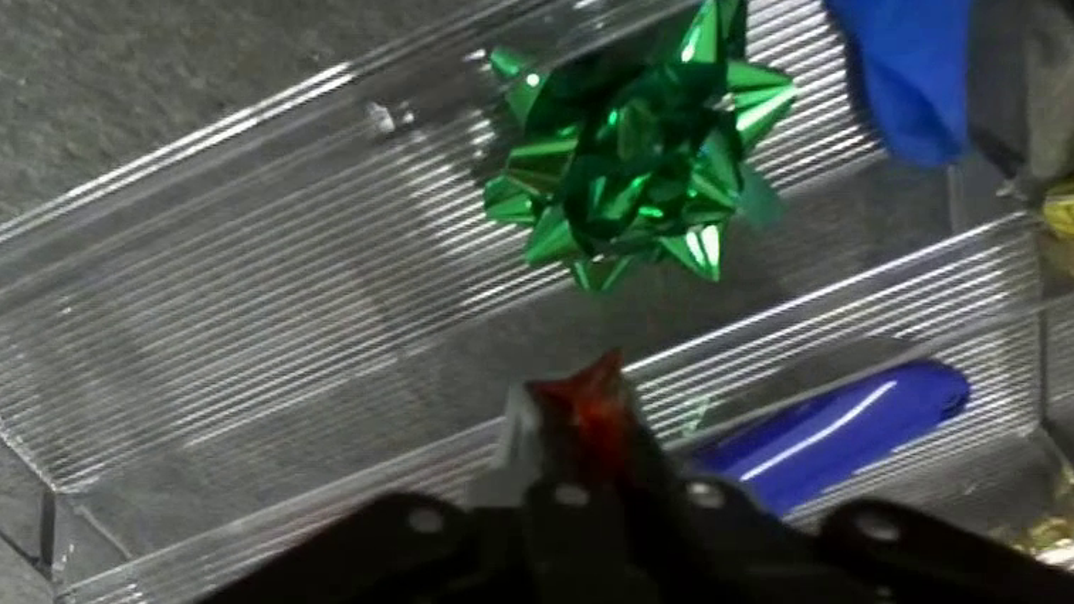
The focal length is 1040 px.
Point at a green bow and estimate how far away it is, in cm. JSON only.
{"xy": [632, 158], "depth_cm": 21.5}
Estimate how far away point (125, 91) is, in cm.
22.4
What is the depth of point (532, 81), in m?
0.221
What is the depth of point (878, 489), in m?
0.331
